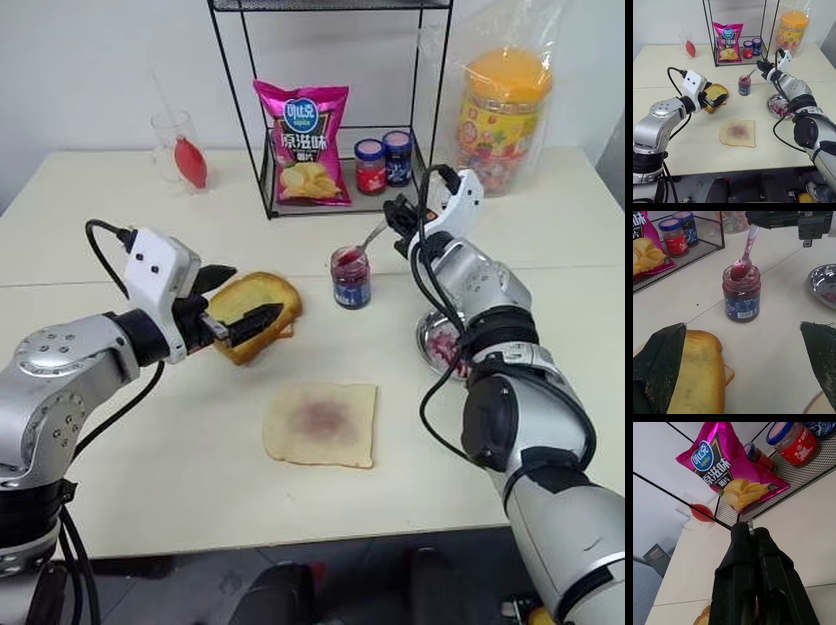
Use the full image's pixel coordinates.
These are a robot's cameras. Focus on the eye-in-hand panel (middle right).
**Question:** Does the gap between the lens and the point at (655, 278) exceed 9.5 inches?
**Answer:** Yes.

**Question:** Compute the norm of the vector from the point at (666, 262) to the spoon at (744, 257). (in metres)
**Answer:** 0.252

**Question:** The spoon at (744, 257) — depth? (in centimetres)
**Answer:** 22.7

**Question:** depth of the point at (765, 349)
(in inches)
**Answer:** 9.5

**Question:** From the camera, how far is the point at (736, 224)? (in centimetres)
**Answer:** 54.0

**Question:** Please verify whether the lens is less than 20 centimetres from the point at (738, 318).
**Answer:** No.

